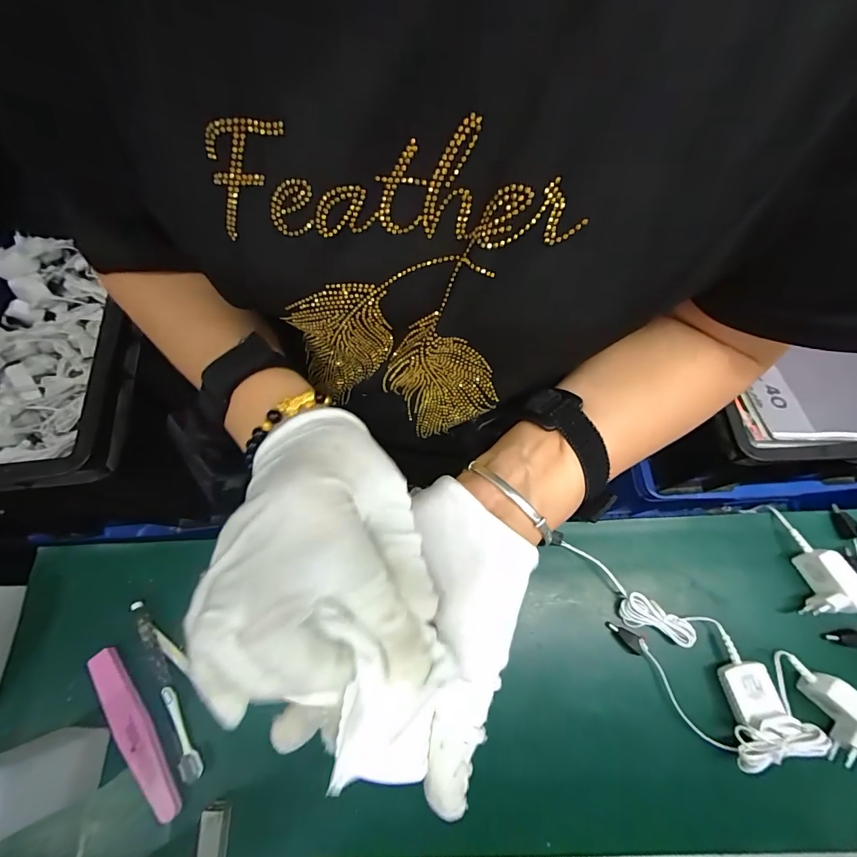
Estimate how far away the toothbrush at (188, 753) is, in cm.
41.2
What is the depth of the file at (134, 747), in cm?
41.2
